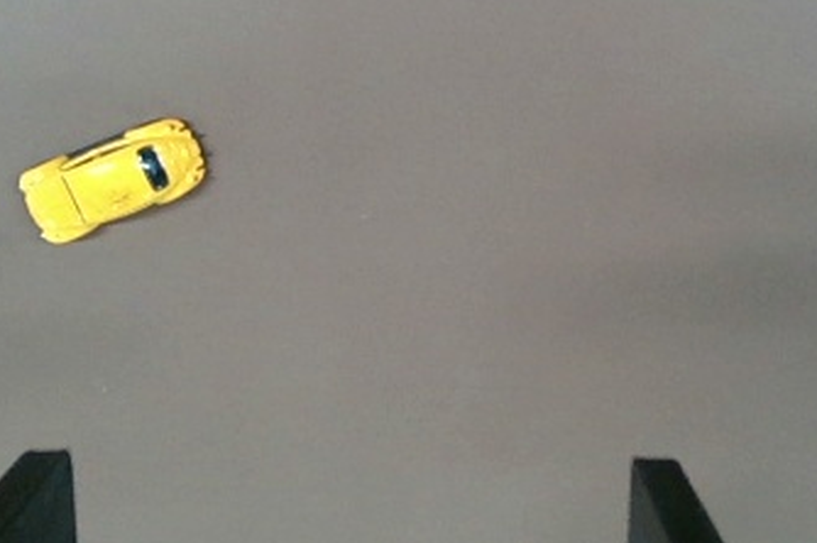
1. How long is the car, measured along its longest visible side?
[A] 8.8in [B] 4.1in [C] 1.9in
[B]
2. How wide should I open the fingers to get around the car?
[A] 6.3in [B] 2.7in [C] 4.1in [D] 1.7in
[D]
